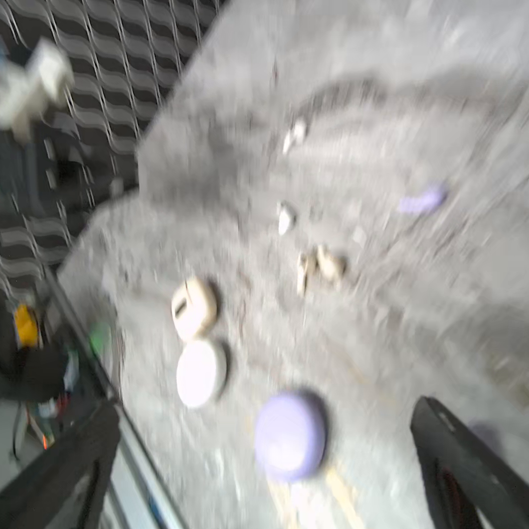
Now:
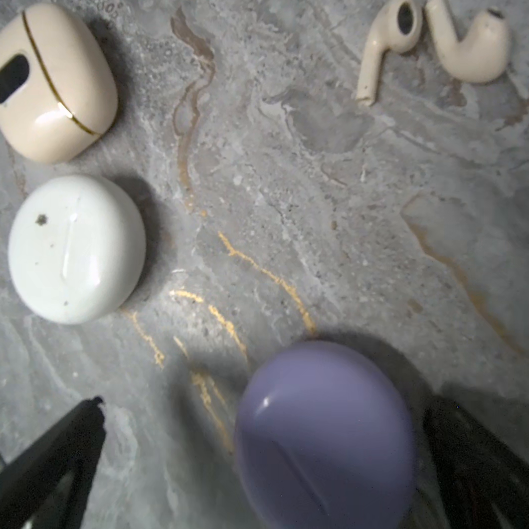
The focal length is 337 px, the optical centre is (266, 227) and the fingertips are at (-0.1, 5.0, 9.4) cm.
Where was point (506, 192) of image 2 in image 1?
[353, 318]
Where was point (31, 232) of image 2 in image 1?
[183, 369]
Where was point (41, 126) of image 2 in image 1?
[190, 325]
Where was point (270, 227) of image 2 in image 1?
[272, 350]
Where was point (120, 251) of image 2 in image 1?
[217, 373]
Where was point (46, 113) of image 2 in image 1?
[192, 319]
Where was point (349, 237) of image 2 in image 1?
[301, 347]
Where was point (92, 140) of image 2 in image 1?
[209, 327]
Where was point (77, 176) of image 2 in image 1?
[202, 343]
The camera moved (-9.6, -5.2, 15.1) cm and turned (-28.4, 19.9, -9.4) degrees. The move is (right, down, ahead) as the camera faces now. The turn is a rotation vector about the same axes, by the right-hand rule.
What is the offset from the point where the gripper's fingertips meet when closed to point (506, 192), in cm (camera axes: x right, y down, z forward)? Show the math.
In image 1: (353, 318)
Lens distortion: small
With the camera's turn undone = (353, 318) rotated by (28.4, -19.9, 9.4) degrees = (230, 149)
Shift in x = 230 - 506 = -276 px
Pixels from centre = 230 - 266 = -36 px
Depth = (focal length * move right - pixels from centre * move ahead) / shift = (337 * (-9.6) - (-36) * 15.1) / (-276) = (-3235.2 - (-543.6)) / (-276) = -2691.6 / (-276) = 9.8 cm
Right of the camera = (x - centre x) * depth / focal length = (506 - 266) * 9.8 / 337 = 7.0 cm
Down from the camera = (y - centre y) * depth / focal length = (192 - 227) * 9.8 / 337 = -1.0 cm
From the fingertips = (right, down, depth) - fingertips = (7.0, -1.0, 9.8) - (-0.1, 5.0, 9.4) = (7.1, -6.0, 0.4) cm
Would the fingertips close on that exact spot? no
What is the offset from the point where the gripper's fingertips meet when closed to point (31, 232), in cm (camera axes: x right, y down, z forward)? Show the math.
In image 1: (183, 369)
Lens distortion: small, but non-square pixels can throw off triangulation
Depth ~ 11.3 cm
Right of the camera = (x - centre x) * depth / focal length = (31 - 266) * 11.3 / 337 = -7.9 cm
Down from the camera = (y - centre y) * depth / focal length = (232 - 227) * 11.3 / 337 = 0.2 cm
From the fingertips = (right, down, depth) - fingertips = (-7.9, 0.2, 11.3) - (-0.1, 5.0, 9.4) = (-7.8, -4.8, 1.9) cm
Would the fingertips close on that exact spot? no
